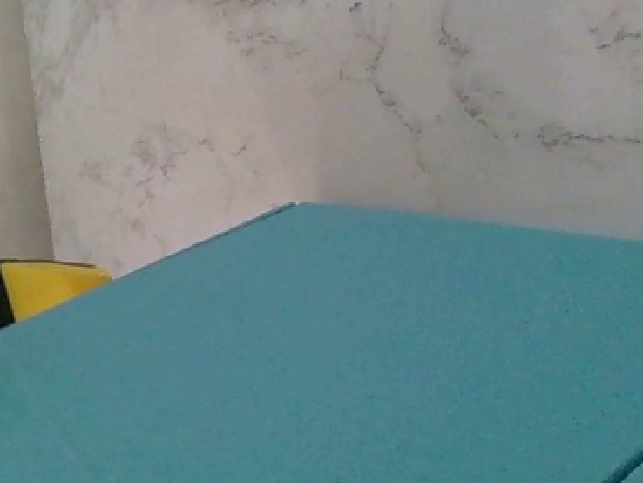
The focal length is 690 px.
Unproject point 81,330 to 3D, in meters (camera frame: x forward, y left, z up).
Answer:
(0.194, 0.070, -0.026)

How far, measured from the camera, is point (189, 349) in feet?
0.535

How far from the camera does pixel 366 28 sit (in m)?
0.256

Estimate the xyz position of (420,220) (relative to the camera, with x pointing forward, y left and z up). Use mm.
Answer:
(214, -30, 6)

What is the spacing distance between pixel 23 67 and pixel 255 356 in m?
0.734

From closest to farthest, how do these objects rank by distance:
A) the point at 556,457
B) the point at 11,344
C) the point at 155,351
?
1. the point at 556,457
2. the point at 155,351
3. the point at 11,344

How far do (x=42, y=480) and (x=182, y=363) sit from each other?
42 millimetres

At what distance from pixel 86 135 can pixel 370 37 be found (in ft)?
1.234

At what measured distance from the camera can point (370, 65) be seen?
10.13 inches

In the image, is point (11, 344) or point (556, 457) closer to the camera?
point (556, 457)

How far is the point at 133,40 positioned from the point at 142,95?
0.037 meters

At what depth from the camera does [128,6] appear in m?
0.459

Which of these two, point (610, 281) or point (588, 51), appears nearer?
point (610, 281)

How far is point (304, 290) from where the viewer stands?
0.182 m

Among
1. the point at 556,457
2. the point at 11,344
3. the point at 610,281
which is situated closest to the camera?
the point at 556,457

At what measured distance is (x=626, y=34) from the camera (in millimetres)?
175

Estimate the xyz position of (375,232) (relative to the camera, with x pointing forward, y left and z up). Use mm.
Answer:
(215, -17, 2)

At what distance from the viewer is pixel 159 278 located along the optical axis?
22.6 centimetres

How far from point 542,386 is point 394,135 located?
0.150 metres

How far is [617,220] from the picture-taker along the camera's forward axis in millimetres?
179

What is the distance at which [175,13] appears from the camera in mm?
396

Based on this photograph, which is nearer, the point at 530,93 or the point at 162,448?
the point at 162,448

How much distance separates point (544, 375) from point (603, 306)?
0.086 feet
